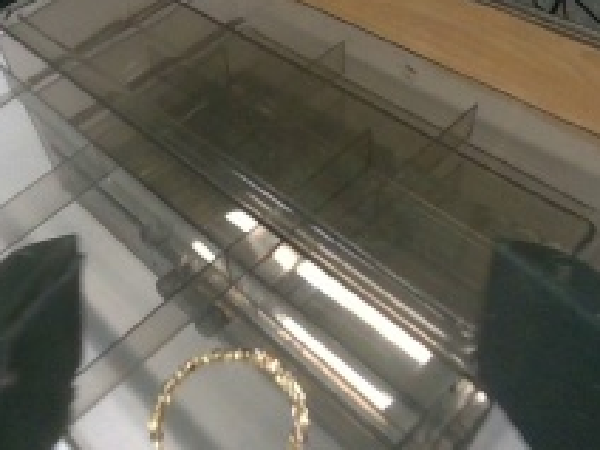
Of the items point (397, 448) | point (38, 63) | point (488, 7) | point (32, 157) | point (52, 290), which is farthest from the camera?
point (32, 157)

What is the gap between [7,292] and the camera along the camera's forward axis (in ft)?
0.25

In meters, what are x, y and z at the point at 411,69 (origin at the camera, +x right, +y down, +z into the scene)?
(0.048, -0.069, 0.283)

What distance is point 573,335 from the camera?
0.08m

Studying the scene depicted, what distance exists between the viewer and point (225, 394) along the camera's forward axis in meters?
0.25

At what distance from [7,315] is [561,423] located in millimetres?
72

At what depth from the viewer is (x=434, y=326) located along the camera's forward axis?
15.0 centimetres

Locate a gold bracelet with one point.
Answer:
[230,425]

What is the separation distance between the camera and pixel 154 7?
285mm

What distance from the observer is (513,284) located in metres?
0.09

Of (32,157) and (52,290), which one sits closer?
(52,290)

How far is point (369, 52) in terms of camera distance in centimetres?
29.5

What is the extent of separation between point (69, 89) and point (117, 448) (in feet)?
0.46

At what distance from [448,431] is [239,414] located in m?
0.12

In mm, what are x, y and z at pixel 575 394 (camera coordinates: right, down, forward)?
(34, 21, 80)

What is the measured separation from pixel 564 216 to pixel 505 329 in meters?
0.09

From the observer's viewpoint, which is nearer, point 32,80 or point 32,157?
point 32,80

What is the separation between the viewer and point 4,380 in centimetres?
6.5
